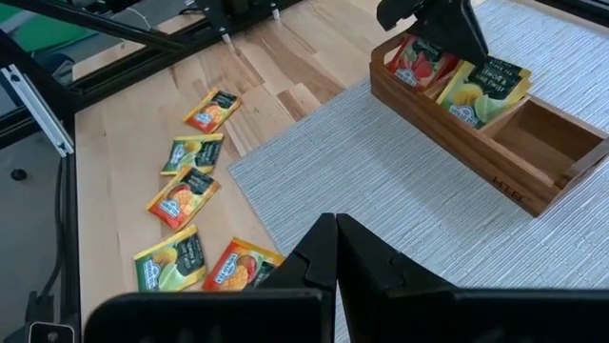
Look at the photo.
(1) Tell me the distance from the viewpoint to the spot at pixel x=156, y=119. Don't use digits.
Solution: forty-nine centimetres
(2) Tell me the distance from the viewpoint to the spot at pixel x=429, y=129. Don't use digits.
Solution: thirty-five centimetres
(3) Tell me the distance from the viewpoint to the spot at pixel x=245, y=78. Don't use digits.
Solution: fifty centimetres
(4) Tell me the distance from the viewpoint to the spot at pixel x=37, y=127. Don't use digits.
Solution: fifty-four centimetres
(5) Tell me the distance from the viewpoint to the spot at pixel x=189, y=140. Don't use digits.
Solution: forty-four centimetres
(6) Tell me the distance from the viewpoint to the spot at pixel x=519, y=171. Don't use digits.
Solution: twenty-seven centimetres
(7) Depth estimate for the spot at pixel x=318, y=30, please. Don't use digits.
Solution: fifty-four centimetres
